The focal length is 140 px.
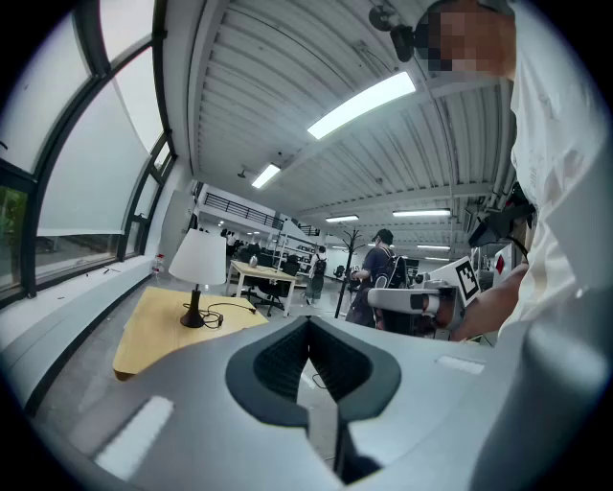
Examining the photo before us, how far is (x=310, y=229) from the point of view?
17.857 feet

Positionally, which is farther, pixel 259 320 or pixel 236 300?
pixel 236 300

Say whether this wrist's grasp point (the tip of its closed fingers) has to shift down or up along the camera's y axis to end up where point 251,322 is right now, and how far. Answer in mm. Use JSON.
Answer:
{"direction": "down", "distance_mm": 321}

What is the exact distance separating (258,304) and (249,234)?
404.8cm

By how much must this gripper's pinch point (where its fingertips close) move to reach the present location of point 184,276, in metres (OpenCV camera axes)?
(-0.390, 0.047, 0.264)

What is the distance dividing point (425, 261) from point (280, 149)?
6162mm

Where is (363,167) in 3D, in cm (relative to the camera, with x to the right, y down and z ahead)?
(102.3, -136.9, 227.9)

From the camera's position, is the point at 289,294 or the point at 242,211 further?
the point at 242,211

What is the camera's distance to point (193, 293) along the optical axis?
0.454m

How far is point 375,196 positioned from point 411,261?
3.749 metres

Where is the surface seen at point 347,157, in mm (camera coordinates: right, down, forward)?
(699, -1461, 2166)

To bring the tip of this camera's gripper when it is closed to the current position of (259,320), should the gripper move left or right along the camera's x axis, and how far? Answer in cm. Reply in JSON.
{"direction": "left", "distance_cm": 24.4}

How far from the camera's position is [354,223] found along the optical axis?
16.482 feet

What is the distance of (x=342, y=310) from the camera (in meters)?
3.547

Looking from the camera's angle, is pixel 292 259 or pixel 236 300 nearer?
pixel 236 300

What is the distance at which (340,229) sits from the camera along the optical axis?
16.781 ft

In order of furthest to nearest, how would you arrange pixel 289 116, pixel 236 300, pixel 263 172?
pixel 263 172
pixel 289 116
pixel 236 300

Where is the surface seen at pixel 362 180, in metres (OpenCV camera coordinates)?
(1.154, -1.299, 2.682)

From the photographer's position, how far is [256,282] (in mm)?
2623

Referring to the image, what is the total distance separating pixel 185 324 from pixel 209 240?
336 millimetres

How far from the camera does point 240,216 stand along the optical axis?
213.31 inches

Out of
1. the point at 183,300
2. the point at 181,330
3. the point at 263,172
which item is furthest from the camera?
the point at 263,172

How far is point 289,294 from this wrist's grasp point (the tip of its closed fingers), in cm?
256.3

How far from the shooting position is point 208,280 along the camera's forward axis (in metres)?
0.420

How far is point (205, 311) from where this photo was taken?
0.568 metres

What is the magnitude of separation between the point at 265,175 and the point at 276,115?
1.149 m

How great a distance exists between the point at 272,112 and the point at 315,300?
4.151 metres
